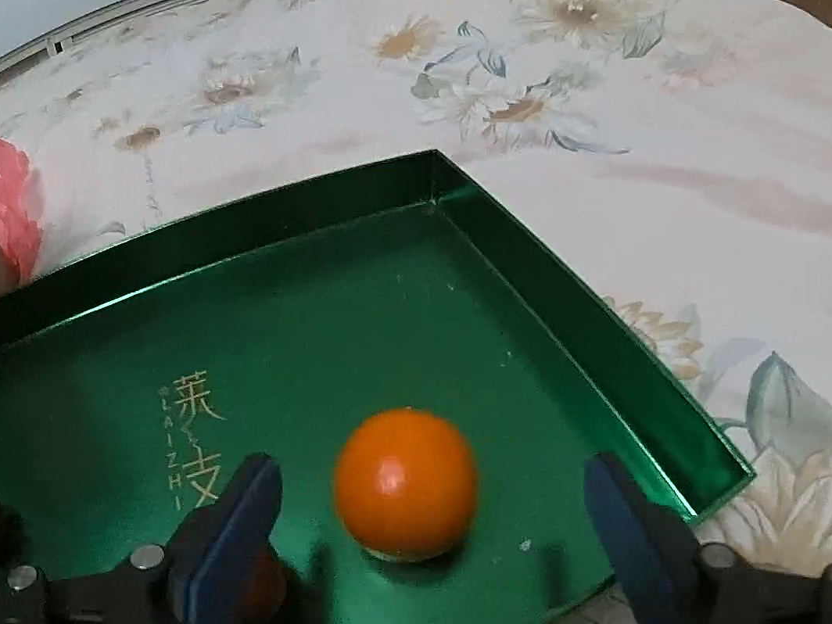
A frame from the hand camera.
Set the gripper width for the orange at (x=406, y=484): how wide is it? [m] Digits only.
0.038
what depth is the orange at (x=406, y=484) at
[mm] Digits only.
114
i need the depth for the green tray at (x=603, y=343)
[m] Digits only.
0.165
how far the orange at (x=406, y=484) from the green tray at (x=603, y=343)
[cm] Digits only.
9.1
